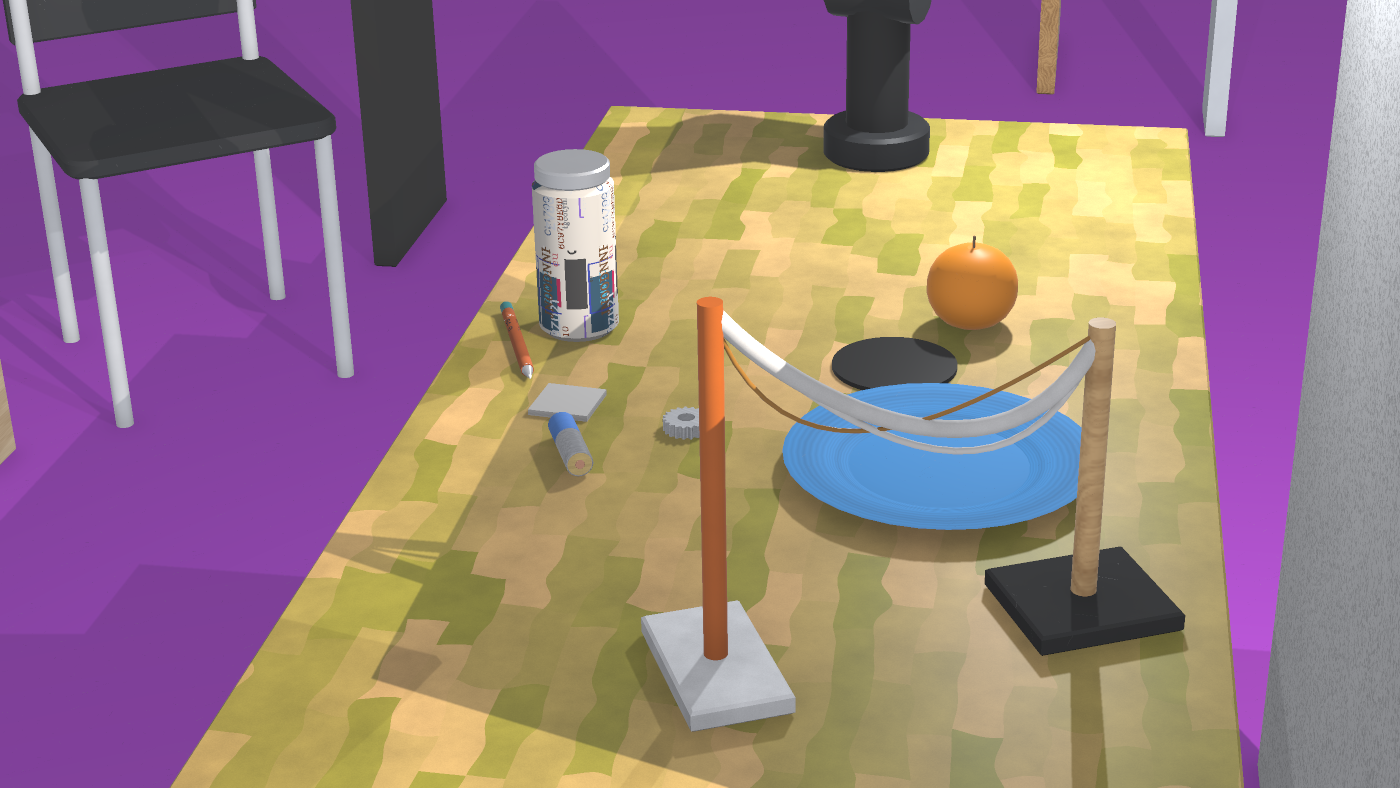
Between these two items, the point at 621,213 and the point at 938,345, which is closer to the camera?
the point at 938,345

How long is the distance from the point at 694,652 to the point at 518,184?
3212mm

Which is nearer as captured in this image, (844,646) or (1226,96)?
(844,646)

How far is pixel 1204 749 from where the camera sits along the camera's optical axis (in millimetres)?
1305

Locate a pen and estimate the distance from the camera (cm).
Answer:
(517, 339), 182.9 cm

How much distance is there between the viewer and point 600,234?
1.808m

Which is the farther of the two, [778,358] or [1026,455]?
[1026,455]

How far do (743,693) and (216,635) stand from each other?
1.770 metres

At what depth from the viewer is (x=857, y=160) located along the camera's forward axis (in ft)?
7.228

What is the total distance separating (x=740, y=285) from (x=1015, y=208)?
0.325 meters

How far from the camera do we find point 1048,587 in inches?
56.98

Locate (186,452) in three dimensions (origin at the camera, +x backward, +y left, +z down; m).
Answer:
(-3.454, 0.820, 0.093)

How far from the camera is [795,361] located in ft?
5.925

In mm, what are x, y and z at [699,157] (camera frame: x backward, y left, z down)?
(-2255, 1, -247)

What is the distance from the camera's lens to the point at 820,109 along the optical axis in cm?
491.6

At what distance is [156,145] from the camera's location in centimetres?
339.6

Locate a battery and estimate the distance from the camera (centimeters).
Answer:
(570,444), 163.4 centimeters

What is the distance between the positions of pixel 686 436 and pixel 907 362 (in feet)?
0.721

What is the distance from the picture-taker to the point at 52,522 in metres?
3.256
